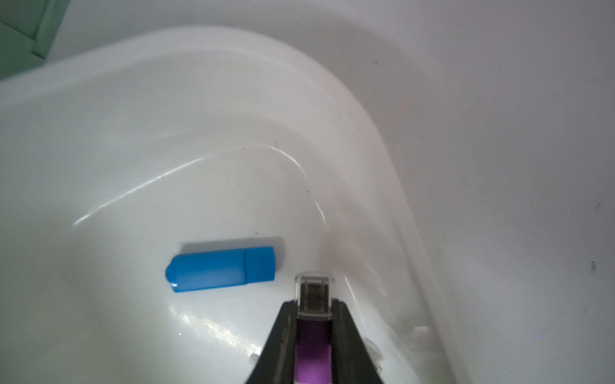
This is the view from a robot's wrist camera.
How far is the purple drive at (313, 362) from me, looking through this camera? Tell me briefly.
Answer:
Approximately 0.077 m.
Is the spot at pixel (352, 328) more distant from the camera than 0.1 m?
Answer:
No.
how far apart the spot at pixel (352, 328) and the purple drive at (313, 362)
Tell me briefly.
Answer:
About 0.018 m.
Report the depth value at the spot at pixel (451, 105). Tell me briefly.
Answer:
It's about 0.131 m away.
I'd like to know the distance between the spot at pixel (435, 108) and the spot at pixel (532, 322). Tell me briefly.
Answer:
Roughly 0.147 m in a straight line.
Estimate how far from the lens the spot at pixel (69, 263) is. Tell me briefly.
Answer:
Around 0.105 m.
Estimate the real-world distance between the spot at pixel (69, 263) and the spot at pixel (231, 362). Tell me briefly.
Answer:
It's about 0.094 m.
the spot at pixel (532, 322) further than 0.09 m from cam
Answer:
Yes.
